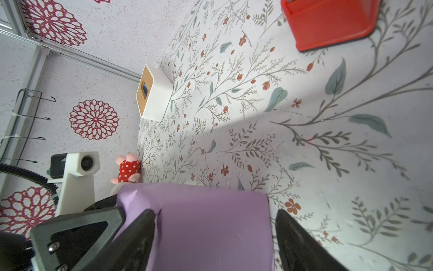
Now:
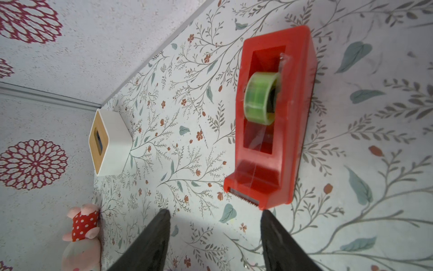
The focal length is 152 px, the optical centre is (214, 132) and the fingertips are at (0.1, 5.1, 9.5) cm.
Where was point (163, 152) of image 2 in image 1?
[202, 80]
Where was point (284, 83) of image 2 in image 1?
out of view
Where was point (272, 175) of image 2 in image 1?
out of view
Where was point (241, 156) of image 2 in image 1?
out of view
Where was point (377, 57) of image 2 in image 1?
out of view
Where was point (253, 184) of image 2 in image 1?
out of view
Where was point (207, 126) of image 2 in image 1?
[252, 26]
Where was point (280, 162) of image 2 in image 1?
out of view
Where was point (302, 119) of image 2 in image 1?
out of view
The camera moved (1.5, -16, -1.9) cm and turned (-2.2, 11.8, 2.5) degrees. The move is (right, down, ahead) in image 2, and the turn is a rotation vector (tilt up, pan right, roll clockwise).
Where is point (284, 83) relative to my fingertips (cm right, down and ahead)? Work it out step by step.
In image 1: out of view, so can't triangulate
Depth by eye ≈ 12.2 cm
Right of the camera ≈ 5.6 cm
Down from the camera ≈ -3.7 cm
Offset = (right, down, depth) - fingertips = (5.6, -3.7, 12.2) - (0.1, 5.1, 9.5) = (5.5, -8.8, 2.7) cm
If I closed now, would that point be between the fingertips? no
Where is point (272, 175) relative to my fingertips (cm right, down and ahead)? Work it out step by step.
In image 1: out of view, so can't triangulate
Depth by eye ≈ 14.1 cm
Right of the camera ≈ 5.4 cm
Down from the camera ≈ 3.7 cm
Offset = (right, down, depth) - fingertips = (5.4, 3.7, 14.1) - (0.1, 5.1, 9.5) = (5.3, -1.4, 4.6) cm
If I closed now, would that point be between the fingertips? no
